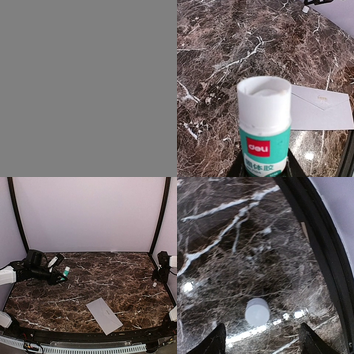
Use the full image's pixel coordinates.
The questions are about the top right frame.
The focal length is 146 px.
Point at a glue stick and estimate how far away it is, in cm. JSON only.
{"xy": [264, 123], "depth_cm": 5.0}
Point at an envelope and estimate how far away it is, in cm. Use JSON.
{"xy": [321, 106], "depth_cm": 33.5}
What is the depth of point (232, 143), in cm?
24.4
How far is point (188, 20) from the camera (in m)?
0.364
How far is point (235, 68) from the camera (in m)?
0.328
